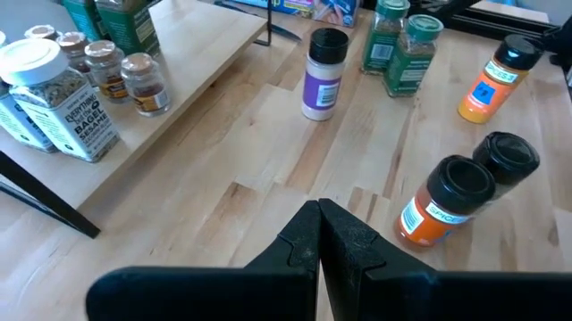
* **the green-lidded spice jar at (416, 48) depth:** 38.0 cm
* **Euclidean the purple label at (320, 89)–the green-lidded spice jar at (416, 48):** 14.3 cm
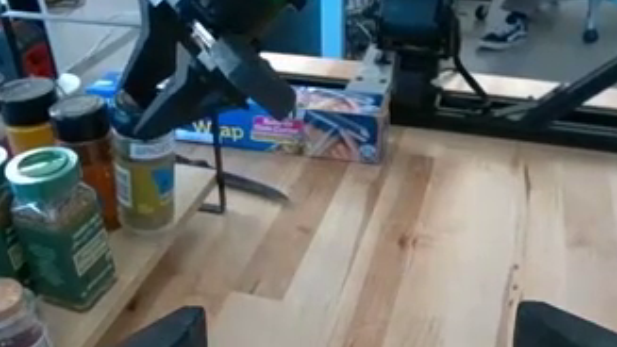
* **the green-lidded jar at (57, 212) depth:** 38.2 cm
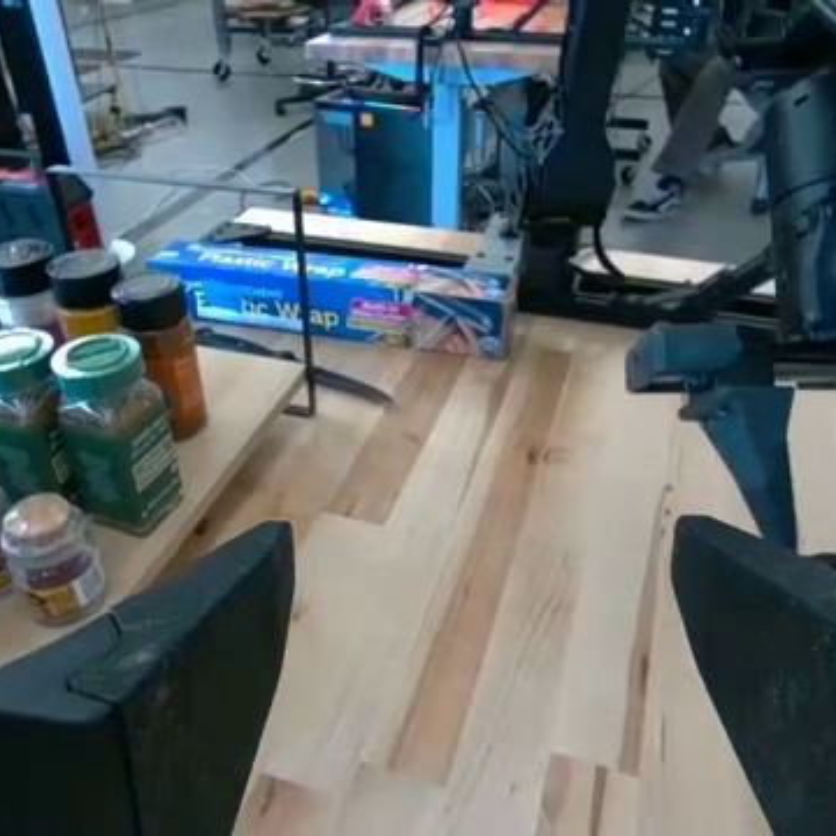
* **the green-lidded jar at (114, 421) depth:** 38.5 cm
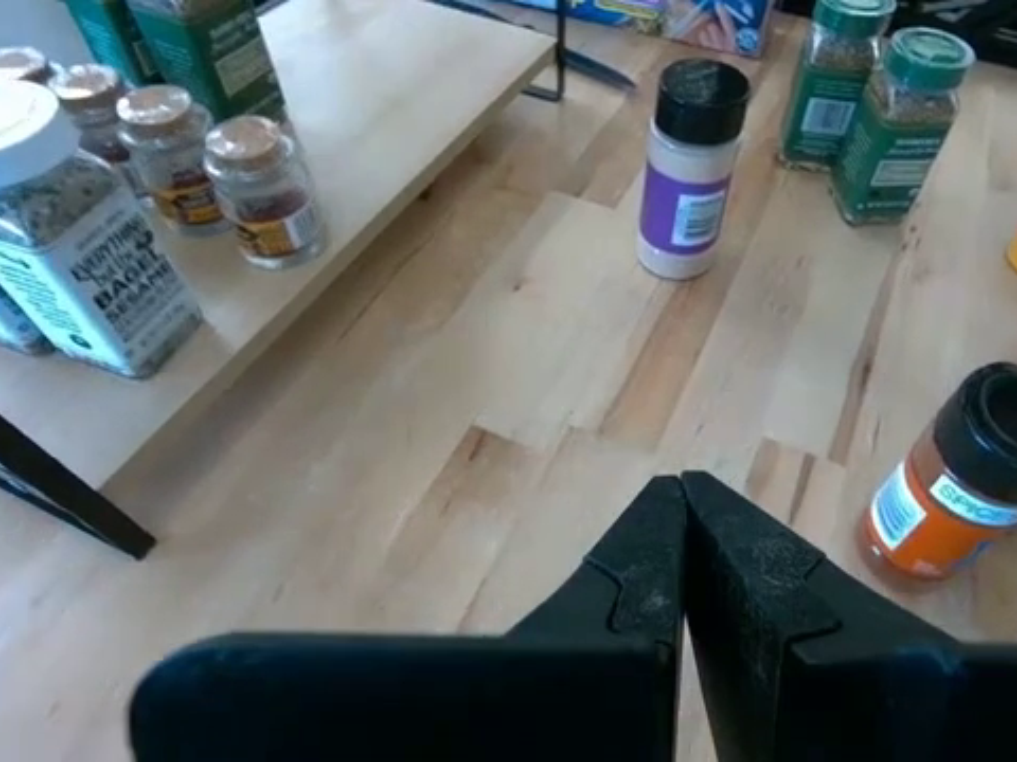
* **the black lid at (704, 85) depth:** 32.7 cm
